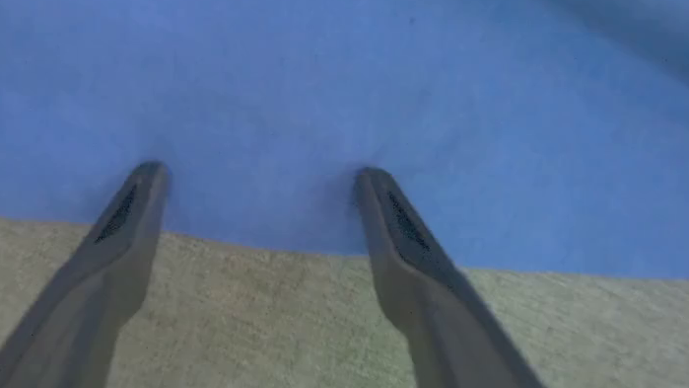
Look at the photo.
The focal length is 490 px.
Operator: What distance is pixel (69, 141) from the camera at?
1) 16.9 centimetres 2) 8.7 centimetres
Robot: 2) 8.7 centimetres
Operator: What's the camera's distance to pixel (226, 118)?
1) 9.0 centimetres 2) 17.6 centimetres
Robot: 1) 9.0 centimetres
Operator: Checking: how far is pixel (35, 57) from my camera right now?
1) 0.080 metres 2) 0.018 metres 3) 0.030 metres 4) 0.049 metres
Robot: 1) 0.080 metres
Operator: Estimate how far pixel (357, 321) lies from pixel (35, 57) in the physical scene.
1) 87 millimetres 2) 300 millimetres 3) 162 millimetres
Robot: 1) 87 millimetres
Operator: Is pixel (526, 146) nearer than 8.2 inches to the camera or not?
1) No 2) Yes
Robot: 2) Yes
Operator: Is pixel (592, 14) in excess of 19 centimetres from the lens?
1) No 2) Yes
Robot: 1) No
